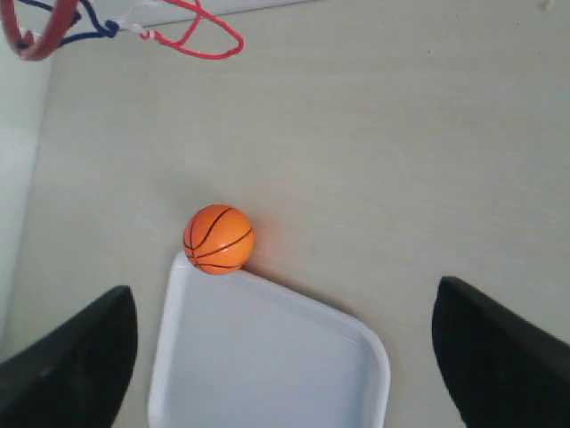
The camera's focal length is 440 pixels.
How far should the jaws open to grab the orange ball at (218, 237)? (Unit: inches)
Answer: 2.1 inches
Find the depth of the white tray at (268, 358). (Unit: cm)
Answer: 35.0 centimeters
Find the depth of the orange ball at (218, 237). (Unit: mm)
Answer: 325 millimeters
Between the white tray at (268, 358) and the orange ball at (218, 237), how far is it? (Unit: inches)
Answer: 4.2 inches
